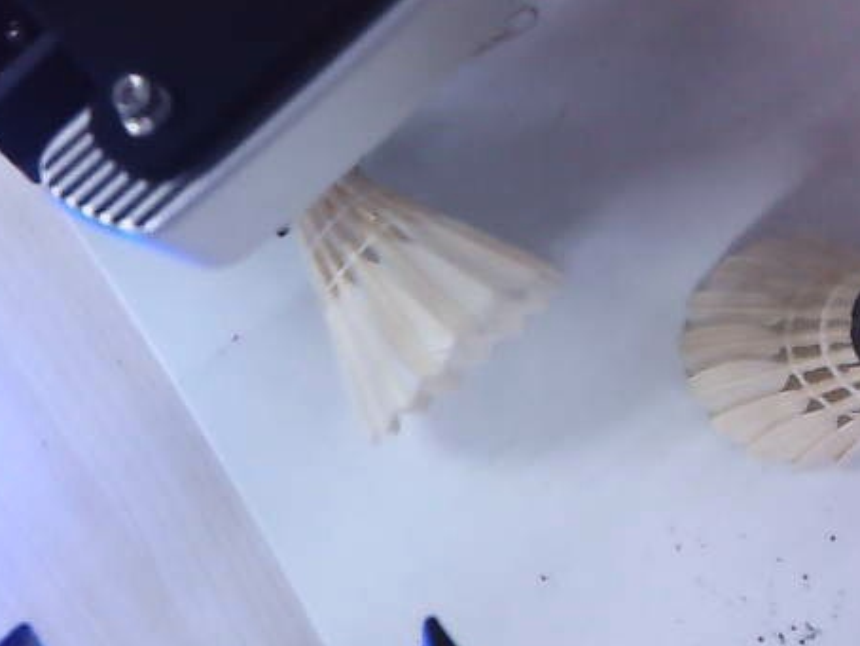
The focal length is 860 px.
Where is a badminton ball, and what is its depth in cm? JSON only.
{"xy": [796, 345], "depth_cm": 20.3}
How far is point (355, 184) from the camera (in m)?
0.235
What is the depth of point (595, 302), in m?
0.253
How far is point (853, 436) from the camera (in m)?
0.214
